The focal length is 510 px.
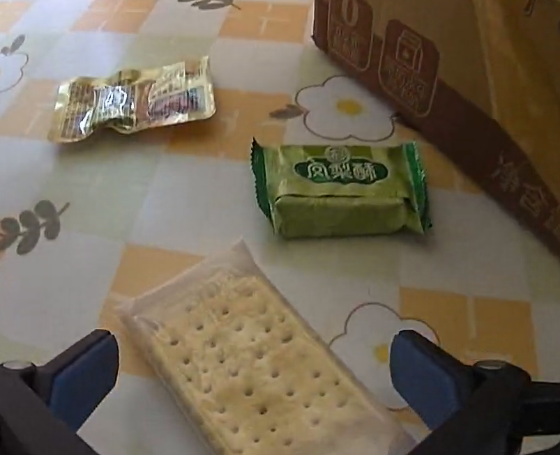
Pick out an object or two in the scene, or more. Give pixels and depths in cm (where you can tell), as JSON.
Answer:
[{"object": "crumpled gold snack packet", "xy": [136, 100], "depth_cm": 26.2}, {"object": "green snack packet", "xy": [342, 187], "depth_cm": 20.6}, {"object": "table", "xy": [143, 17], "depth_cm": 33.5}, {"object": "clear-wrapped cracker pack", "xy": [254, 372]}]

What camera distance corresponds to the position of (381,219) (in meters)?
0.207

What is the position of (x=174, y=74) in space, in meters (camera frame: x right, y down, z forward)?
(-0.058, -0.085, 0.276)

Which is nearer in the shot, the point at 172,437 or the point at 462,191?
the point at 172,437

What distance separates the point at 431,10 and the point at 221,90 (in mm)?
124

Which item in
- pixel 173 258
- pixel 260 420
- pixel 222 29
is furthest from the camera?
pixel 222 29

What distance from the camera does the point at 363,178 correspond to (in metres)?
0.210

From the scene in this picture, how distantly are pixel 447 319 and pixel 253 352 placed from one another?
0.078m

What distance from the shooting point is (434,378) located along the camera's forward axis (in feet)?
0.342

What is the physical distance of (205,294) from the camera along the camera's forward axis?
7.41 inches

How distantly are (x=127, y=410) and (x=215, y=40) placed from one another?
0.235 metres

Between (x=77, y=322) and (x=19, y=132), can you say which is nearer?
(x=77, y=322)

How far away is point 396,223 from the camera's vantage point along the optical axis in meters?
0.209

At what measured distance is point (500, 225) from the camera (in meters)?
0.216

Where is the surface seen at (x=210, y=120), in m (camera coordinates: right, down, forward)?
(-0.036, -0.055, 0.261)

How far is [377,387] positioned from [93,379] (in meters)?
0.092

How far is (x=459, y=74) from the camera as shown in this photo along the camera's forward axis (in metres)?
0.207

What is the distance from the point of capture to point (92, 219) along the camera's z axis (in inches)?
8.59
